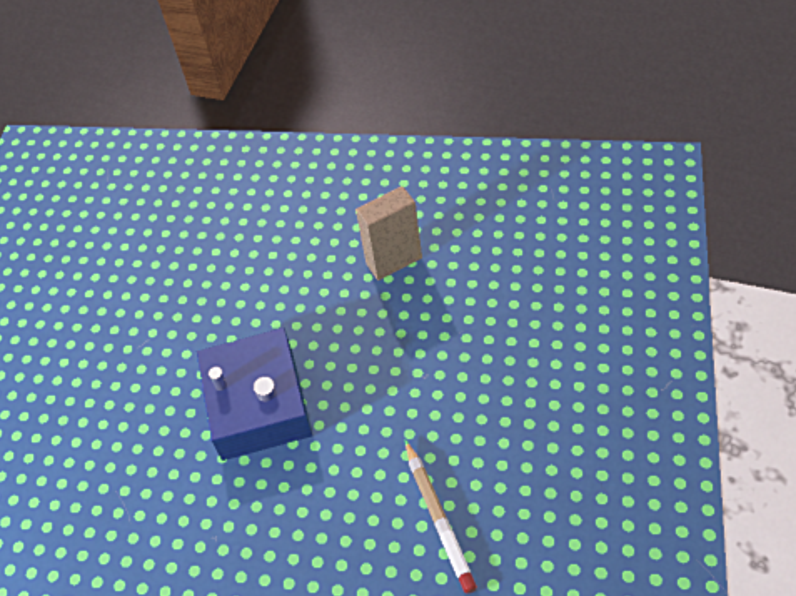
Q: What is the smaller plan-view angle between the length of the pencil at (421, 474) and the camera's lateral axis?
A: 69°
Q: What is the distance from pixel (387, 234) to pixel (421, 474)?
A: 0.151 m
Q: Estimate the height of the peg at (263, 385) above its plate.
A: 0.008 m
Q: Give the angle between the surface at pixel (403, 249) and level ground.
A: 90°
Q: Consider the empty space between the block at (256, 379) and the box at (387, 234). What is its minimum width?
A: 0.074 m
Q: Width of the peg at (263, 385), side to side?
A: 0.012 m
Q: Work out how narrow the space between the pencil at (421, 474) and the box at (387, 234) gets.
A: 0.118 m
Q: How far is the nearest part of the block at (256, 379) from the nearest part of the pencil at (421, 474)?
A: 0.056 m
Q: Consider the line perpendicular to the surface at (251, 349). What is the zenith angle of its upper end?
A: 0°
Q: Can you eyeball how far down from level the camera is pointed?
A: 56°
